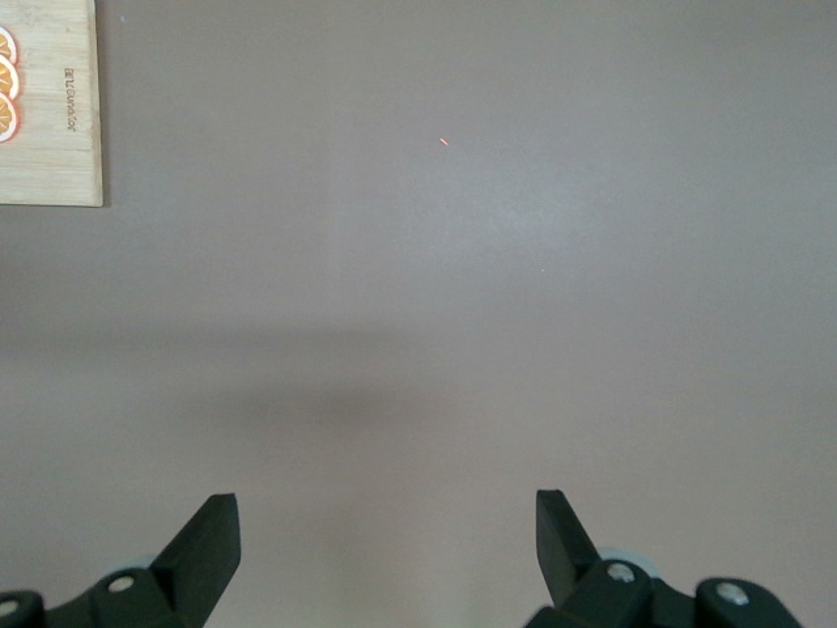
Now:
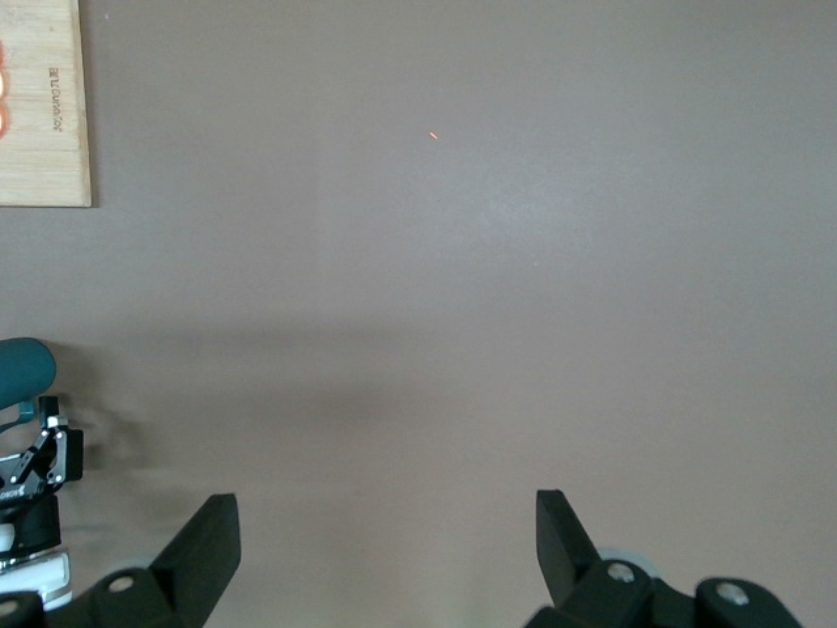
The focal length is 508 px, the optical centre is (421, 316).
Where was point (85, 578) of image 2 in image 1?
[85, 578]
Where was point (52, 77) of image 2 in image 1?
[68, 78]
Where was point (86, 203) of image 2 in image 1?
[98, 203]
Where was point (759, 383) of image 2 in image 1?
[763, 393]
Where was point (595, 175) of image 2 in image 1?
[604, 184]
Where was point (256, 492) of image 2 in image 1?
[261, 493]
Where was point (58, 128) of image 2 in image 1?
[72, 128]
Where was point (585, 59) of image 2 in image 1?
[595, 69]
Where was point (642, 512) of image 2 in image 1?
[645, 519]
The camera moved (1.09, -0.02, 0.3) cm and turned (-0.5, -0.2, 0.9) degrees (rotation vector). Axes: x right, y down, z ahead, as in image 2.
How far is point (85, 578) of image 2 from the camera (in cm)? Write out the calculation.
In image 1: (85, 578)
Lens distortion: small
With the camera's turn undone = (85, 578) rotated by (0.5, 0.2, -0.9) degrees = (93, 577)
Disparity in x = 93 − 85 = 8 px, too small to triangulate
Estimated depth ≈ 66.9 cm
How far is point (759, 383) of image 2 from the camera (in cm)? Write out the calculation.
In image 1: (763, 393)
Lens distortion: small
With the camera's turn undone = (763, 393) rotated by (0.5, 0.2, -0.9) degrees = (766, 383)
Disparity in x = 766 − 759 = 7 px, too small to triangulate
Estimated depth ≈ 62.9 cm
